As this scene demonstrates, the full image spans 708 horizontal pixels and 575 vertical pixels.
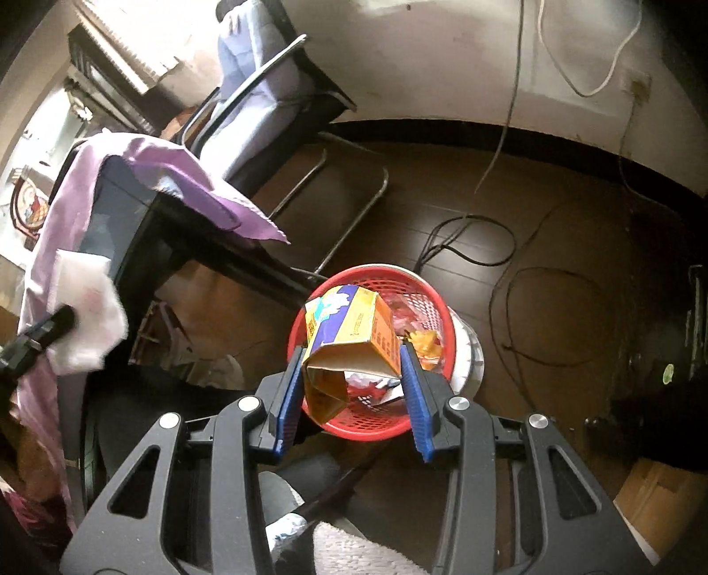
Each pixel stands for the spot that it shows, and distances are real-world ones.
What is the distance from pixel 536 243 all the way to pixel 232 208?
0.753 metres

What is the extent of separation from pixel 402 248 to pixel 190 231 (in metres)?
0.646

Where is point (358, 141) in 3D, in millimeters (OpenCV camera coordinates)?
(16, -656, 1140)

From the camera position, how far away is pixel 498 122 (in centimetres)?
67.3

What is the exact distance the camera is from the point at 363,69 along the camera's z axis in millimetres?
726

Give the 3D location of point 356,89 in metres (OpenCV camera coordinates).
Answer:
(0.007, -0.728, 0.834)

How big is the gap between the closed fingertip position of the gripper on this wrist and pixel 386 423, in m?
0.217

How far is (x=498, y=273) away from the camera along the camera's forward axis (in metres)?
0.676

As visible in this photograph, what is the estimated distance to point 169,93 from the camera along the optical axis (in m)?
1.203

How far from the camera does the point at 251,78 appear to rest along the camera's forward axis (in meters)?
0.435

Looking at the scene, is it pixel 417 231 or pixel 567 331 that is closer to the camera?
pixel 567 331

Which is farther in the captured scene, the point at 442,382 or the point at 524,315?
the point at 524,315

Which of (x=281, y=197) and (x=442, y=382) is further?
(x=281, y=197)

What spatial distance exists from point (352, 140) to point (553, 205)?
908mm

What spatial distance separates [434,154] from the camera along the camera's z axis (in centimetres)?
91.5

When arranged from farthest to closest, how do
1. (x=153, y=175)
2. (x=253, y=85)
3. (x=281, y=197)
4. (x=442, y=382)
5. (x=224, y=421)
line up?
1. (x=281, y=197)
2. (x=253, y=85)
3. (x=153, y=175)
4. (x=442, y=382)
5. (x=224, y=421)

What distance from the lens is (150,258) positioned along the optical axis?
28.6 cm

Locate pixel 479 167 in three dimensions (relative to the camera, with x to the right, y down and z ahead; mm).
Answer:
(431, -400, 810)

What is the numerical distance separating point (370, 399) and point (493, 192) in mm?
736

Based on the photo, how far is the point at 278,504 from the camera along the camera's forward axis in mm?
208

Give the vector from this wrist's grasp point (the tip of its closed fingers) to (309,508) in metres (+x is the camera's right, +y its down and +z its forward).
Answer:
(-0.043, 0.172, 0.057)

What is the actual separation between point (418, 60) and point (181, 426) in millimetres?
930

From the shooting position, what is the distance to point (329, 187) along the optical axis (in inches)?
43.49

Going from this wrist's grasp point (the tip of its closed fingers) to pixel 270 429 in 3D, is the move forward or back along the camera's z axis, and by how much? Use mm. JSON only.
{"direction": "back", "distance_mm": 58}

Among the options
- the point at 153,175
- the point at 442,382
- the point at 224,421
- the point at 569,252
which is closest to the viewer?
the point at 224,421

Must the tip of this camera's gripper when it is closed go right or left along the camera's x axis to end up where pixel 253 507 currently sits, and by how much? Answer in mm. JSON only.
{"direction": "left", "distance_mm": 24}

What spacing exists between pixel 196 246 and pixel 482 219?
0.754 meters
